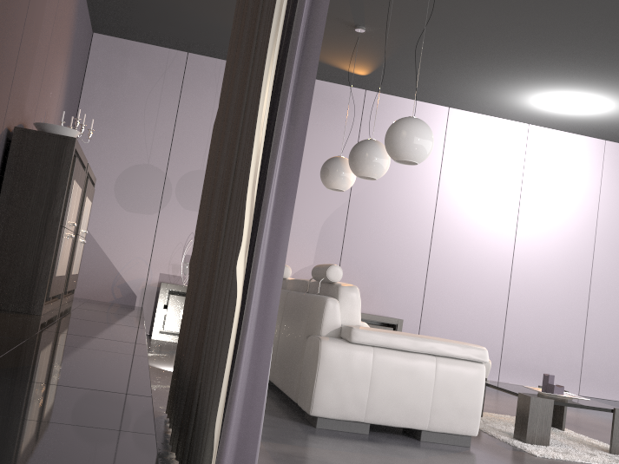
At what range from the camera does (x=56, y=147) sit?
4573mm

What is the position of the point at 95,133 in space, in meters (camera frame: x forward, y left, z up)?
(7.87, 2.21, 1.02)

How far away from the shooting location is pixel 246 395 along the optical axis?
2377 mm

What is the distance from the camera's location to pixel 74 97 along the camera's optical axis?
740 cm

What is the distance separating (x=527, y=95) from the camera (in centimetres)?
784

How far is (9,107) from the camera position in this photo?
14.6ft

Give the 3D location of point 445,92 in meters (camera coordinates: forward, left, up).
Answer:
(8.16, -1.45, 1.49)

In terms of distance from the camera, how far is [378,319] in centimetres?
801

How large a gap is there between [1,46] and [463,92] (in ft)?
17.2

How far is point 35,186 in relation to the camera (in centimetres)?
454

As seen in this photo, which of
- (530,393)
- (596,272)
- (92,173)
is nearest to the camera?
(530,393)

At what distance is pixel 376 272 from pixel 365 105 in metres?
1.86

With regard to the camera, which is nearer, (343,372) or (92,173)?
(343,372)

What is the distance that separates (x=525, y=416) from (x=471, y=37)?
331cm

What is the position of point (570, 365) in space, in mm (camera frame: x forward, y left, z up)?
(8909, -2980, -1520)

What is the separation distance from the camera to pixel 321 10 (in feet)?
7.99

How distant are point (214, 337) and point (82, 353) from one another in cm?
107

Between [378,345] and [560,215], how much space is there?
221 inches

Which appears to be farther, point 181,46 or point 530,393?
point 181,46

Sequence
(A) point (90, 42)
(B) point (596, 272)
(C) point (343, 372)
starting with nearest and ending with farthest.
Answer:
(C) point (343, 372) → (A) point (90, 42) → (B) point (596, 272)

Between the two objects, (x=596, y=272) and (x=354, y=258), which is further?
(x=596, y=272)

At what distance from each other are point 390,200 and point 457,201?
2.59ft

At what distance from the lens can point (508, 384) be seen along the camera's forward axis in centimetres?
529
